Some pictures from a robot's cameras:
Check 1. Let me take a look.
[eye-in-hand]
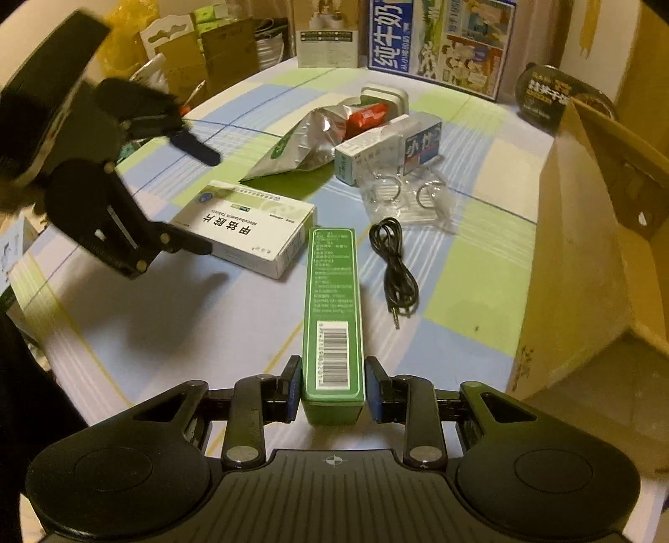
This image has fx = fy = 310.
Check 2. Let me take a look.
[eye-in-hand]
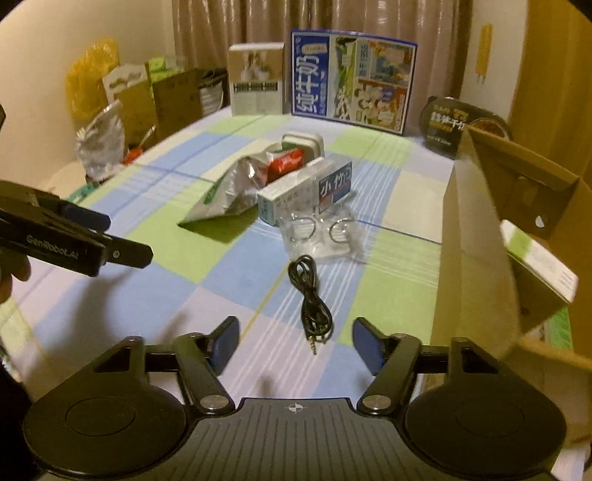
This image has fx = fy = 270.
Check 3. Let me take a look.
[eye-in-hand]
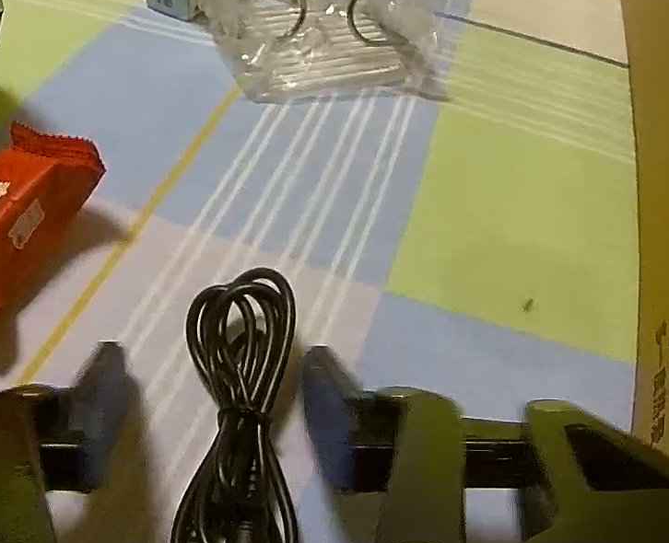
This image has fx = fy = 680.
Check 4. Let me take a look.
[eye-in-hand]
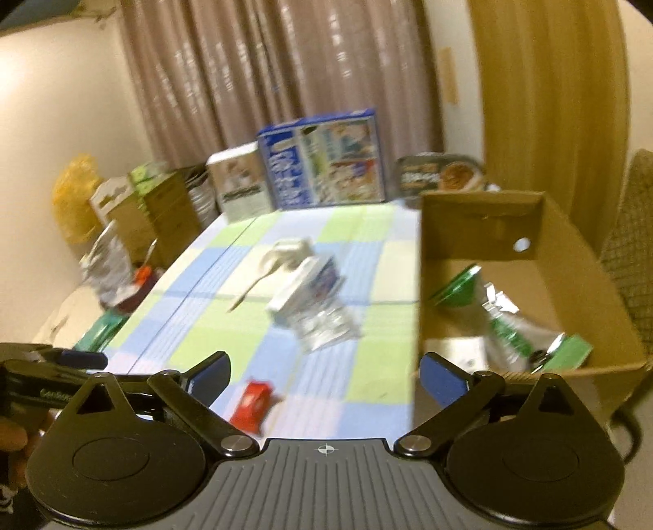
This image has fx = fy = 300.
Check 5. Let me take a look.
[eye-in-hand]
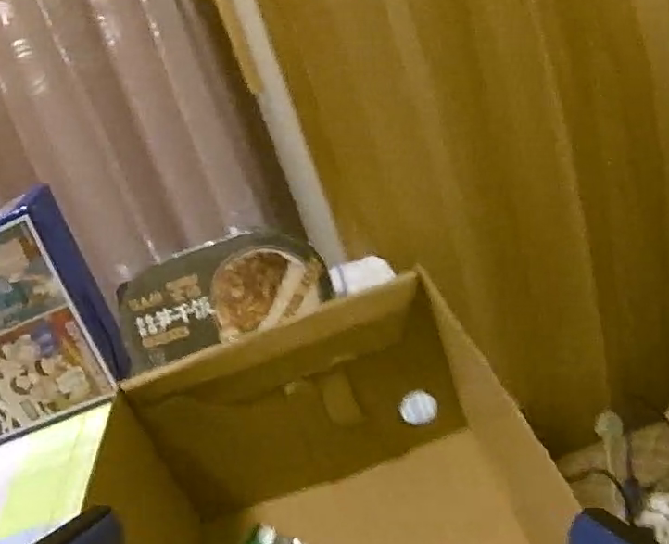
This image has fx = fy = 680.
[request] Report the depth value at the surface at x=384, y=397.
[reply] Roughly 0.454 meters from the viewpoint.
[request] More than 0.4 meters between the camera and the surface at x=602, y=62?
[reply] Yep.
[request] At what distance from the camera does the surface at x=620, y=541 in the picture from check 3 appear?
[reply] Approximately 0.063 meters.
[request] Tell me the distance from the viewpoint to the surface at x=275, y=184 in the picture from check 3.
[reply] 0.219 meters or so.
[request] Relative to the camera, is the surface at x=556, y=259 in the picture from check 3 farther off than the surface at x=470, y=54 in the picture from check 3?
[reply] Nope.
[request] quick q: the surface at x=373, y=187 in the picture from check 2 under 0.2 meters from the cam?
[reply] Nope.
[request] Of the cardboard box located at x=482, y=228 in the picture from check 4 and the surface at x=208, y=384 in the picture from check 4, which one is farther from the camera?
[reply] Farther: the cardboard box located at x=482, y=228 in the picture from check 4
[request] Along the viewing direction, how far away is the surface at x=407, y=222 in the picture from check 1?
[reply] The depth is 0.280 meters.
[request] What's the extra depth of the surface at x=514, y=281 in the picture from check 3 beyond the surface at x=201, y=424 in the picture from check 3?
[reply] 0.051 meters.
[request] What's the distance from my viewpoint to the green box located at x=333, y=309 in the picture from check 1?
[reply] Depth: 0.144 meters.
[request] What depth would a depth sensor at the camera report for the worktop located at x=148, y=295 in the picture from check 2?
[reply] 0.253 meters from the camera.
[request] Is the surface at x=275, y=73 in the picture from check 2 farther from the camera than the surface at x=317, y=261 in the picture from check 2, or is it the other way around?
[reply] The surface at x=275, y=73 in the picture from check 2 lies farther out.
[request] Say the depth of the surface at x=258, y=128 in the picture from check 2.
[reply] Depth: 0.566 meters.
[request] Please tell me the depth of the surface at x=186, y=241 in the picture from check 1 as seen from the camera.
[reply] 0.209 meters, roughly.
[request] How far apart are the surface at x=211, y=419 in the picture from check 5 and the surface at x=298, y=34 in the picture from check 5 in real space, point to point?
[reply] My estimate is 0.438 meters.
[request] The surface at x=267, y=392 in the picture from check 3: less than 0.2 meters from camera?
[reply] Yep.
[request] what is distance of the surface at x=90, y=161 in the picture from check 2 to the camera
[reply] 0.904 meters from the camera.
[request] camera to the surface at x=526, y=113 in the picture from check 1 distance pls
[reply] Looks like 0.419 meters.
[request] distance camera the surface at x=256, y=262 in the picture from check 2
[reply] The depth is 0.289 meters.
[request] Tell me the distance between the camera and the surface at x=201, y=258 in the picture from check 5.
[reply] Looks like 0.627 meters.
